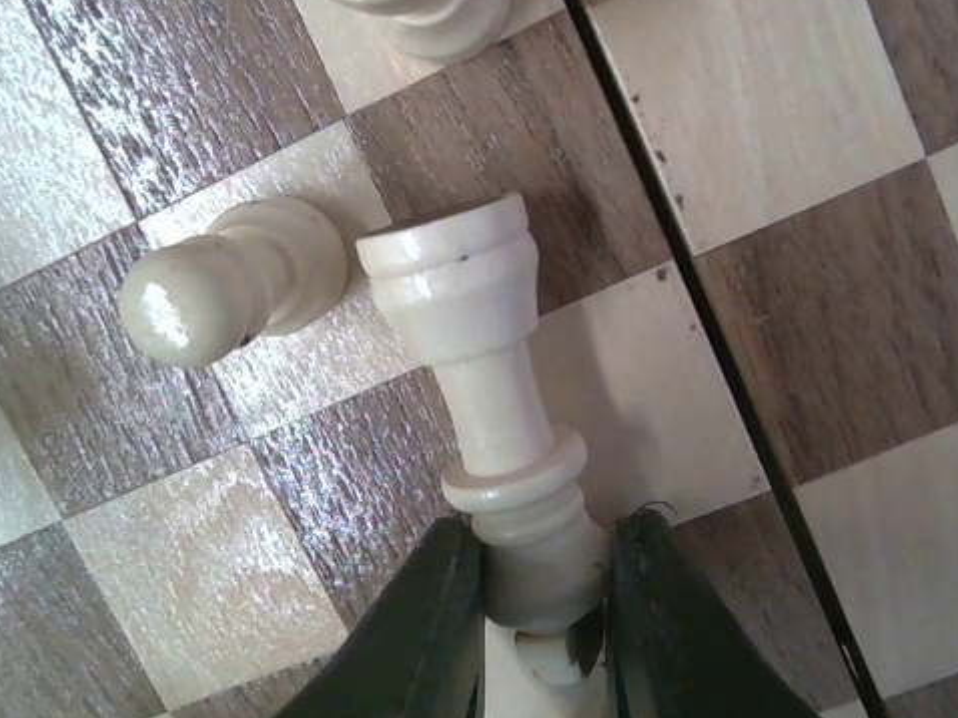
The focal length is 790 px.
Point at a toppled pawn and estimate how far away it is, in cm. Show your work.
Position in the image: (263, 275)
Edge pixels: (208, 234), (258, 334)
Span in the image = sqrt((258 - 208)^2 + (334 - 234)^2) = 112 px
True span: about 1.1 cm
Depth = focal length * true span / span in the image = 790 * 1.1 / 112 = 7.8 cm
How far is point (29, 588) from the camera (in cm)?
10.6
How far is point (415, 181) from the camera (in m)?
0.092
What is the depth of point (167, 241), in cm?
9.6
